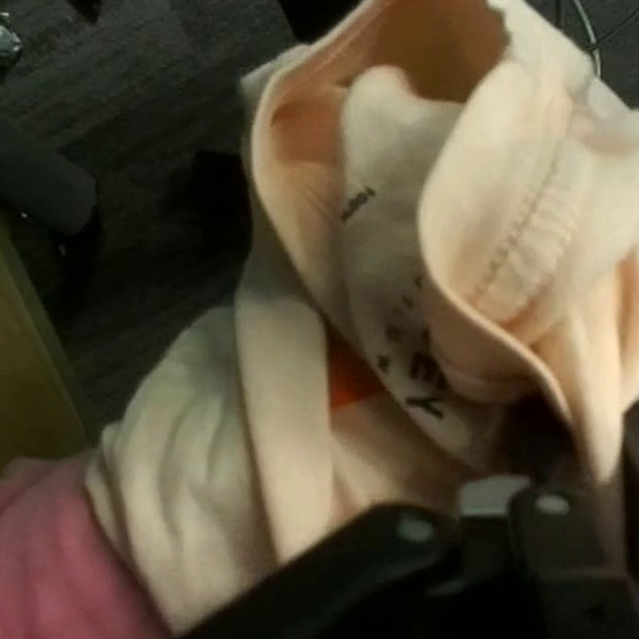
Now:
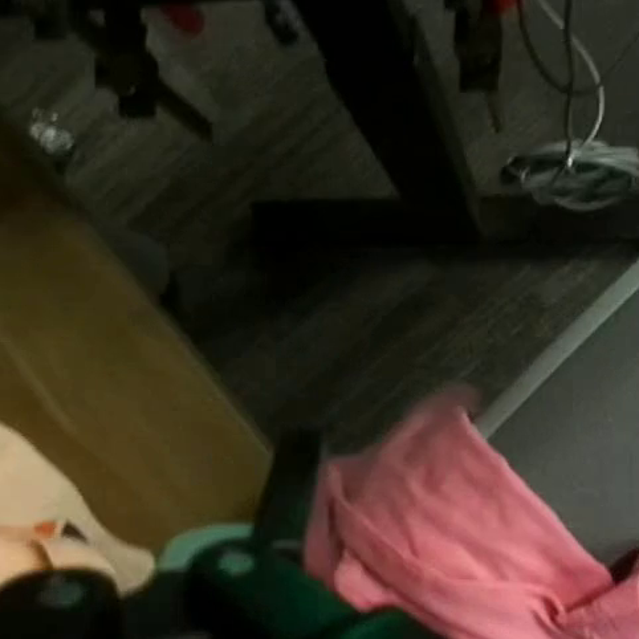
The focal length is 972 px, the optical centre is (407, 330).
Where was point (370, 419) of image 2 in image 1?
hidden
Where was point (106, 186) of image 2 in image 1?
[47, 102]
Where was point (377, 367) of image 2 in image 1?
hidden
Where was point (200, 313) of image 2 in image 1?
[120, 262]
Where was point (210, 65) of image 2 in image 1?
out of view
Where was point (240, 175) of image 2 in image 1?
[196, 120]
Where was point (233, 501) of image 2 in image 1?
hidden
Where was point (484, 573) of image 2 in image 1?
out of view
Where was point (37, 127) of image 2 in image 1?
out of view
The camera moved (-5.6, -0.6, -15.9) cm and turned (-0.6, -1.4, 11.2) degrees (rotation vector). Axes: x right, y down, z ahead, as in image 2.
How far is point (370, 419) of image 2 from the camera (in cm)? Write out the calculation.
Match in image 1: hidden, so can't triangulate
Estimated depth: about 146.3 cm
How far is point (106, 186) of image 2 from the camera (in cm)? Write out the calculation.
Match in image 1: (47, 102)
Lens distortion: small
Without the rotation = (47, 102) rotated by (0.6, 1.4, -11.2) degrees = (35, 165)
Parallax in x = 35 - 106 = -71 px
Pixels from centre = 35 - 407 = -372 px
Depth = (focal length * move right - pixels from centre * move ahead) / parallax = (972 * (-5.6) - (-372) * (-15.9)) / (-71) = (-5443.2 - 5914.8) / (-71) = -11358 / (-71) = 160.0 cm
